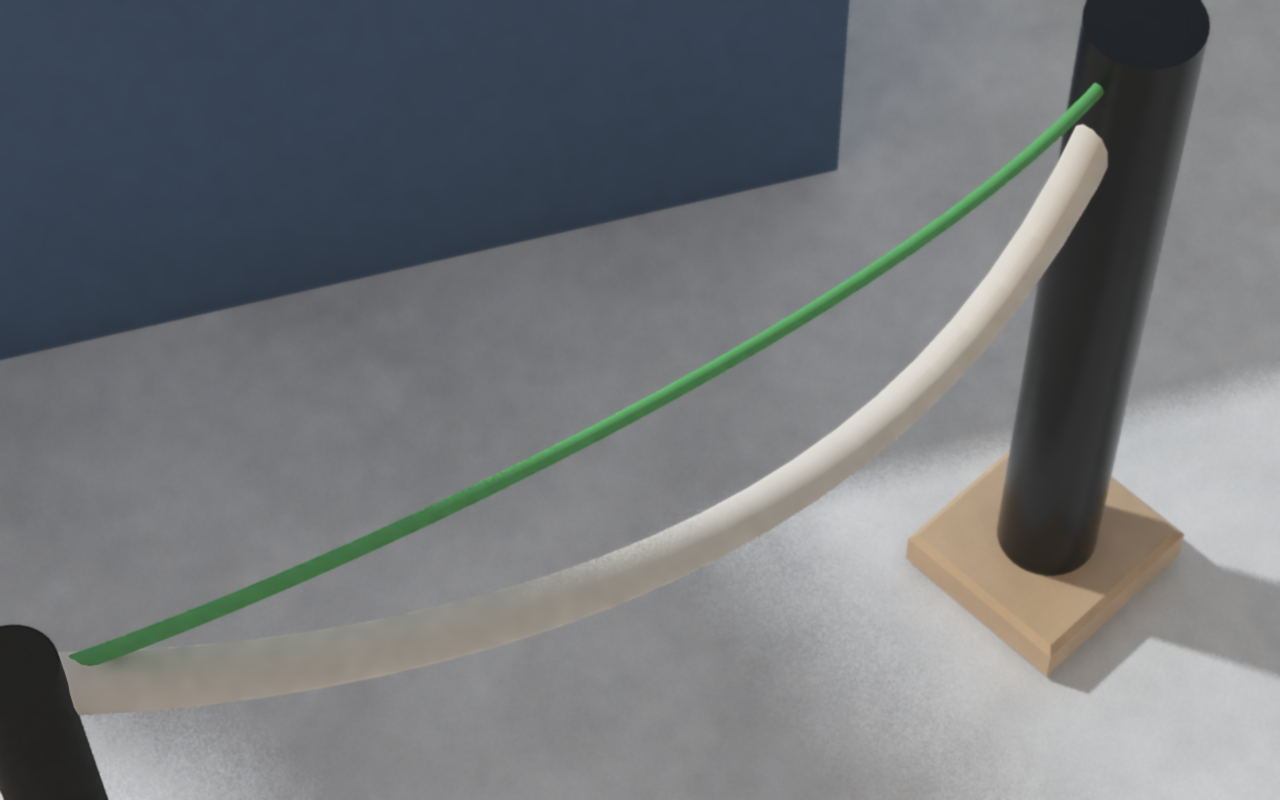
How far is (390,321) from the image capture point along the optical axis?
938 mm

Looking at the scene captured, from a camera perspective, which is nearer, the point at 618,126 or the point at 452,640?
the point at 452,640

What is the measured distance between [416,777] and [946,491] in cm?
18.0

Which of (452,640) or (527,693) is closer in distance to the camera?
(452,640)

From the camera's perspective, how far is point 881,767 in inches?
33.47

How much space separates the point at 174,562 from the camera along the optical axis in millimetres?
890

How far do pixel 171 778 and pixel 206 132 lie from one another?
18.5 cm

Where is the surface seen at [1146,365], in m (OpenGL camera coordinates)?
(0.155, 0.011, -0.926)

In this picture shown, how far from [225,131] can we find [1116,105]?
0.29m

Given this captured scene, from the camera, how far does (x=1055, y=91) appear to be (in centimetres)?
98.7

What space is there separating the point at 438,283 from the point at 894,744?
21.1 cm

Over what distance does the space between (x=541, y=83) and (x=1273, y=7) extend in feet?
0.88

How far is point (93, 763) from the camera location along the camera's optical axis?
0.53 m

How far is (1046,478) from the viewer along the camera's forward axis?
0.83 meters

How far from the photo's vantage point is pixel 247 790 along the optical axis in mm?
848

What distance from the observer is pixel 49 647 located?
0.51 meters

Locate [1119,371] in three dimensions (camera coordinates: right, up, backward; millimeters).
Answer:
(124, 7, -785)

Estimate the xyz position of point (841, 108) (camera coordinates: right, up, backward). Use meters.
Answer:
(0.063, 0.091, -0.944)

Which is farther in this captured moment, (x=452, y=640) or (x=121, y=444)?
(x=121, y=444)

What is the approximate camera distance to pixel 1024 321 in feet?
3.07

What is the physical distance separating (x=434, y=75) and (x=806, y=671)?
0.666 feet

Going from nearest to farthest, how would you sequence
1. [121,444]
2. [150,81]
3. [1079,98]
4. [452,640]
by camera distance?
[452,640], [1079,98], [150,81], [121,444]

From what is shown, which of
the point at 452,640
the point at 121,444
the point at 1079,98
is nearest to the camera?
the point at 452,640
